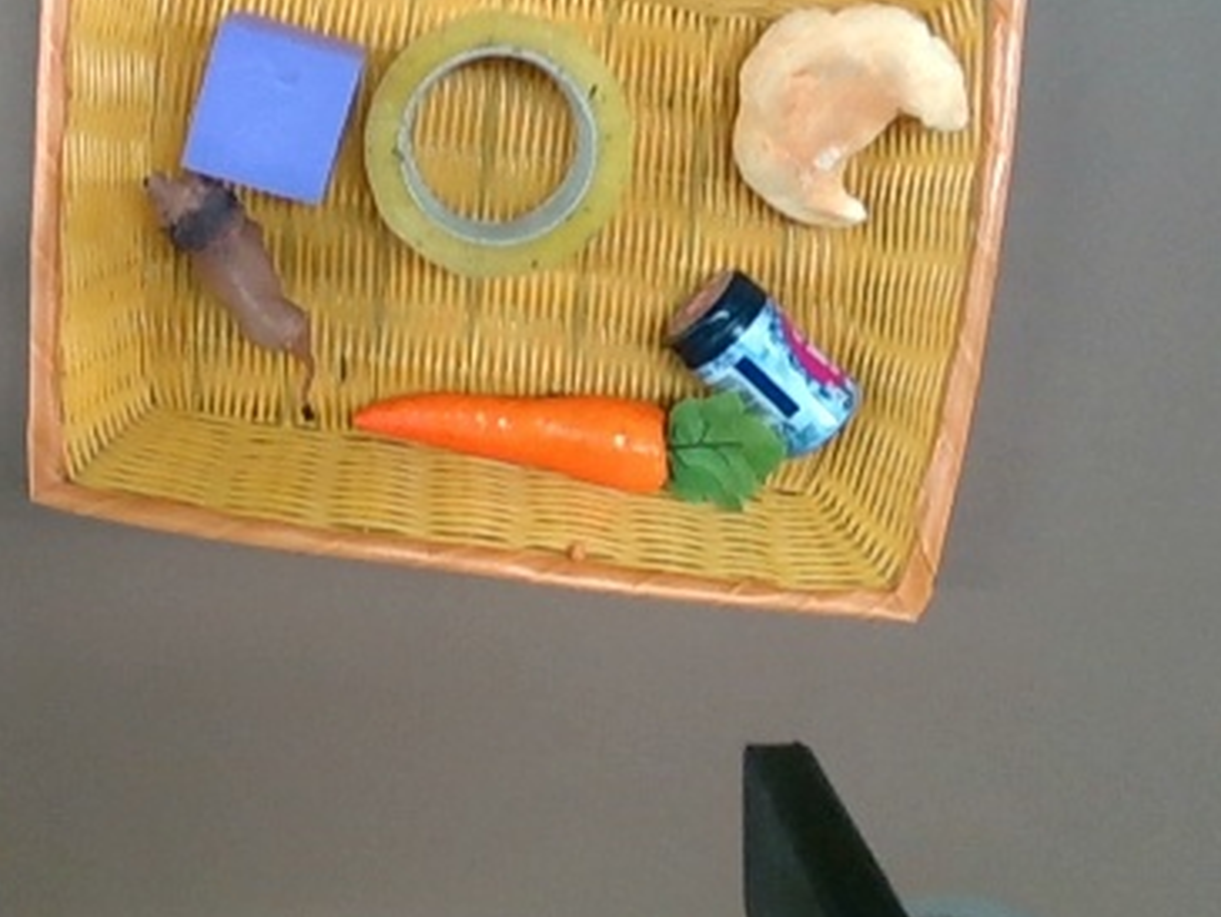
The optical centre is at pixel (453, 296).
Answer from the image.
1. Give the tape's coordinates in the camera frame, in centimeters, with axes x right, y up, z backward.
(1.4, 2.0, -55.3)
